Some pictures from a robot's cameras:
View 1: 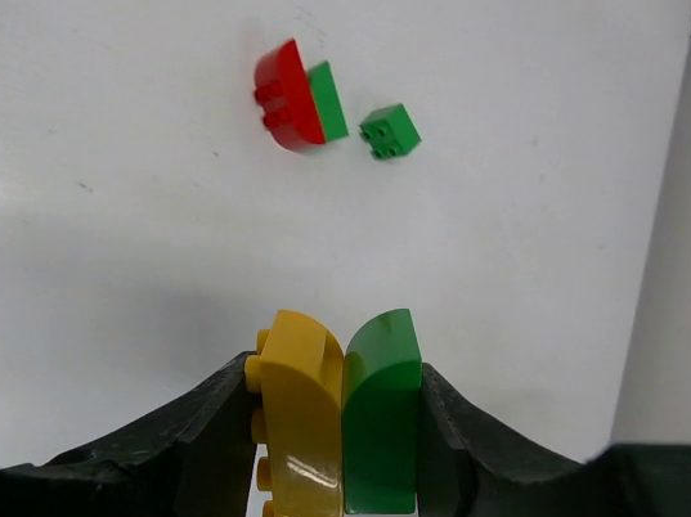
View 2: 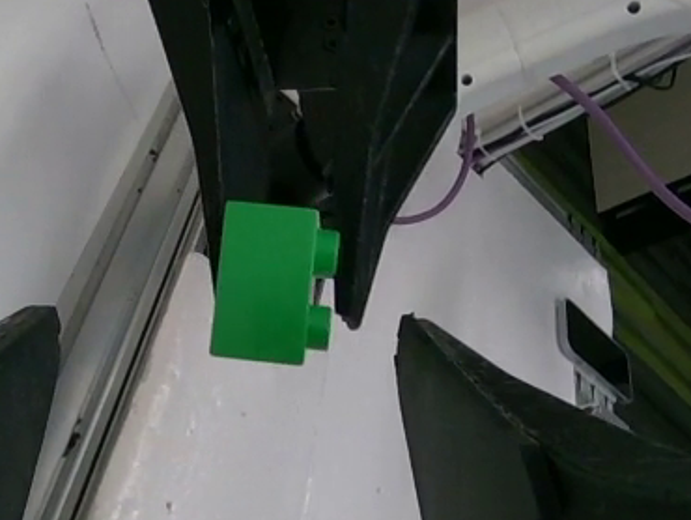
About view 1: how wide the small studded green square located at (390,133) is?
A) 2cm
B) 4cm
B
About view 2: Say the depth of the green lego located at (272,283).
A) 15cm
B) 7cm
A
